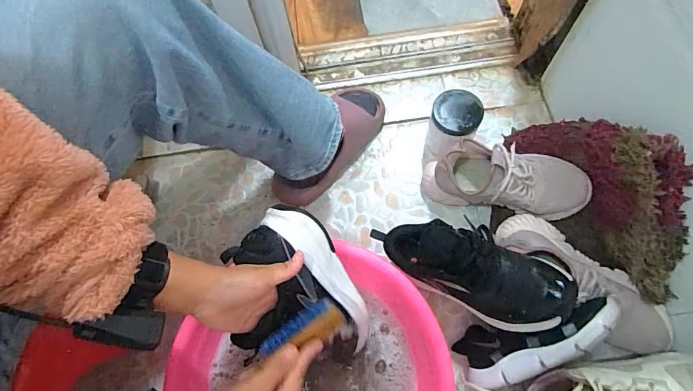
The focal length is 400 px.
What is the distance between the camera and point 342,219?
0.703m

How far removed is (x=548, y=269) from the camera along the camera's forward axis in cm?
50.5

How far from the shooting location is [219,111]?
1.492 feet

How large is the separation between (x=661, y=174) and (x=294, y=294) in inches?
17.82

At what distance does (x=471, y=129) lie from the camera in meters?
0.644

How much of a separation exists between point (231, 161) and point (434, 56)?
45.3 centimetres

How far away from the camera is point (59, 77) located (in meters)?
0.323

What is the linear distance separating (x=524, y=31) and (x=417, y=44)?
0.203 metres

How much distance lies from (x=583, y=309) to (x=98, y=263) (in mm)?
550

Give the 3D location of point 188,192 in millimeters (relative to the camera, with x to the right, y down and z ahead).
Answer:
(-292, -6, 735)

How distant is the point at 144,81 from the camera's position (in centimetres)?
38.4

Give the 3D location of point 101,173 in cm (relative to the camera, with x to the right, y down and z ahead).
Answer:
(-22.3, -2.0, 36.1)

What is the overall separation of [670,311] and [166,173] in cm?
82.7

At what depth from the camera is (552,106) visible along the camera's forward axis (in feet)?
2.463

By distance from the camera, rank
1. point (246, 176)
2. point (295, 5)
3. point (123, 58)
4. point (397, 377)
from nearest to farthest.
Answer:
point (123, 58) < point (397, 377) < point (246, 176) < point (295, 5)

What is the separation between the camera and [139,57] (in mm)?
359

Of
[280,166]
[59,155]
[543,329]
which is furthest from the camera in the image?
[280,166]

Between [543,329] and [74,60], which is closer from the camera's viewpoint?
[74,60]

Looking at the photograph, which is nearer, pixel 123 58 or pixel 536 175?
pixel 123 58

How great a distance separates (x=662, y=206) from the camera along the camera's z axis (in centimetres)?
47.2

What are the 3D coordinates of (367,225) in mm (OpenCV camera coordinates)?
(38, 53, 700)

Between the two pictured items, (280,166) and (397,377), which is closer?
(397,377)

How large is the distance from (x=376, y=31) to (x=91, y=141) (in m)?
0.660
